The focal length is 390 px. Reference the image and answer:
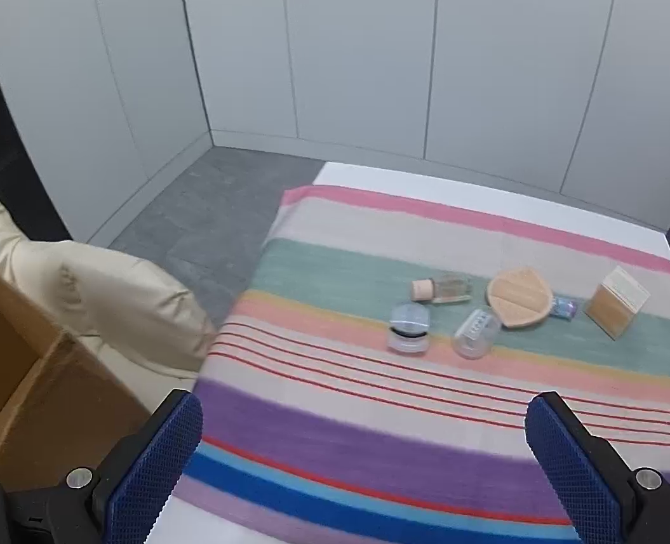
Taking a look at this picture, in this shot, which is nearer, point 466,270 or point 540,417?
point 540,417

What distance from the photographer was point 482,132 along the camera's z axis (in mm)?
1076

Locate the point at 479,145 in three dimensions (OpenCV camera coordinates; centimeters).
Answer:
(44.6, -39.9, 111.4)

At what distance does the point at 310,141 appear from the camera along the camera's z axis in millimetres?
1367

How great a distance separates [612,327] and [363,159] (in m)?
1.122

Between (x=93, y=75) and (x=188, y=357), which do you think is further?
(x=93, y=75)

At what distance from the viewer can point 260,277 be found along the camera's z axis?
417mm

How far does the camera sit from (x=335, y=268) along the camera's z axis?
0.421 m

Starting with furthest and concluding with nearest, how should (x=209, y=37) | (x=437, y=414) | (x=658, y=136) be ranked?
1. (x=209, y=37)
2. (x=658, y=136)
3. (x=437, y=414)

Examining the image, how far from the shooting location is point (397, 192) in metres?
0.509

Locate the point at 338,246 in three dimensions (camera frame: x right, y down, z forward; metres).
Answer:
(0.004, -0.029, 0.444)

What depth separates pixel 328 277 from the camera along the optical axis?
1.357 feet

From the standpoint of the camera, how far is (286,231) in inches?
18.42

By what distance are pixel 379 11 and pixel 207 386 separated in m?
1.058

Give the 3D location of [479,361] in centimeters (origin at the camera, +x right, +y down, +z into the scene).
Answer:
(13.2, 8.2, 33.5)

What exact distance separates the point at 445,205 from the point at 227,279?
2.364ft

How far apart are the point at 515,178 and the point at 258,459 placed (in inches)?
45.67

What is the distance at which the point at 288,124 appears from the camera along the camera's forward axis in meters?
1.347

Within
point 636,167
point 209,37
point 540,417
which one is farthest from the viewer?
point 209,37

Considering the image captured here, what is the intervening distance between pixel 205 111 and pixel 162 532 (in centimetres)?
153.0

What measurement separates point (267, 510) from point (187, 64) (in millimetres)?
1472

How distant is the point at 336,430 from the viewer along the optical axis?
0.989ft

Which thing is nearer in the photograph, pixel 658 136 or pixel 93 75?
pixel 658 136
